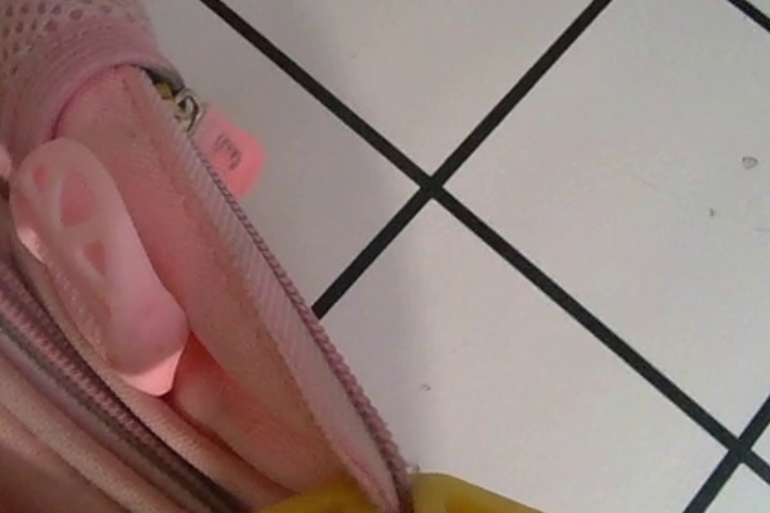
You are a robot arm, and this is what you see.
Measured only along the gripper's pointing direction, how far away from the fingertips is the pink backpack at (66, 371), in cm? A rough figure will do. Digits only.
5
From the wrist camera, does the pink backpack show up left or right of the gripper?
left
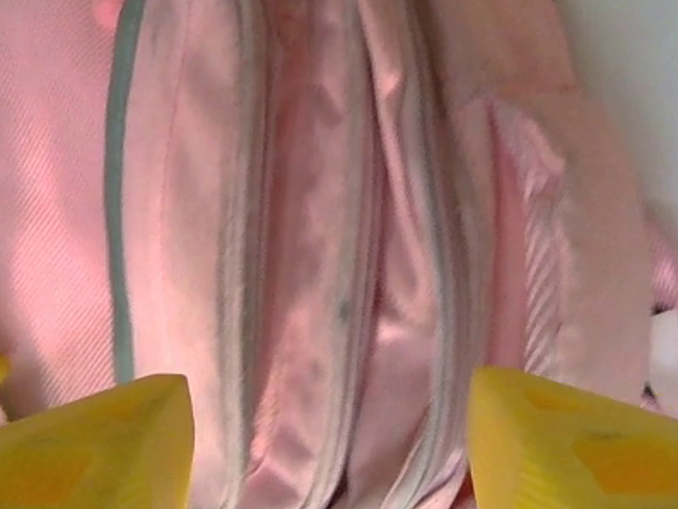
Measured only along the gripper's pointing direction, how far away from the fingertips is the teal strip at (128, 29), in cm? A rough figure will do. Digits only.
14
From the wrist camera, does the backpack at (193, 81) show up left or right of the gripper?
left
